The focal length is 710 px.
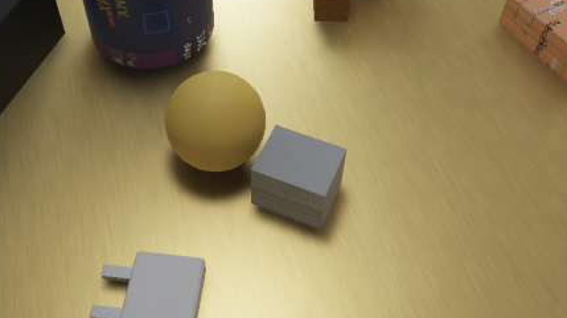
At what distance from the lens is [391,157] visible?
0.424 m

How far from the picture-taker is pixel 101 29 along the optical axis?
43.6cm

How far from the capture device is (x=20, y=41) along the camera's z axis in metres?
0.429

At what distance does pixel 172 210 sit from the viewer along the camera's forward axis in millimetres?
399

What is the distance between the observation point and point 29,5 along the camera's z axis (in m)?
0.427
